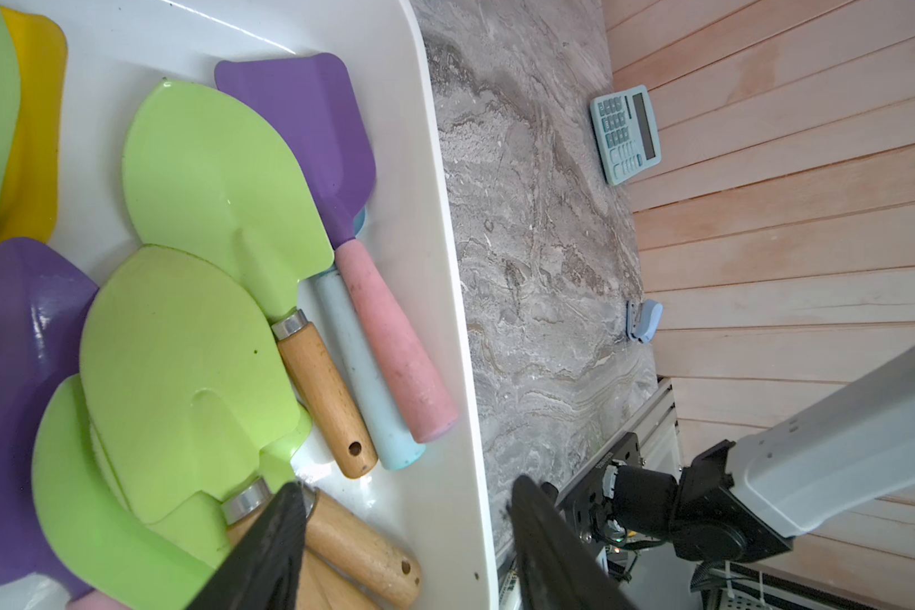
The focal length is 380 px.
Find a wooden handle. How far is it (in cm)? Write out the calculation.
Location: (307, 362)
Edges: (293, 334), (367, 473)
Span in pixels = √((367 - 293)² + (473 - 334)²) = 157 px
Real span ≈ 7.7 cm
Distance = focal length · real span / span in pixels = 380 · 7.7 / 157 = 18.6 cm
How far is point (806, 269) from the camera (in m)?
0.52
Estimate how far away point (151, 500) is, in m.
0.14
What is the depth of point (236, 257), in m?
0.17
